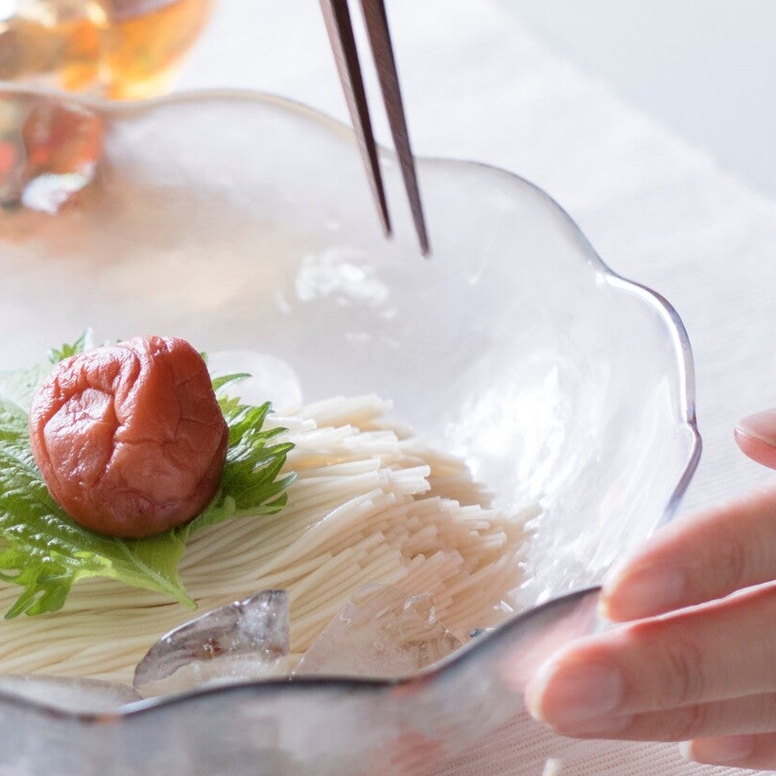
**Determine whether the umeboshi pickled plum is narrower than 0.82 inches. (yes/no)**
No.

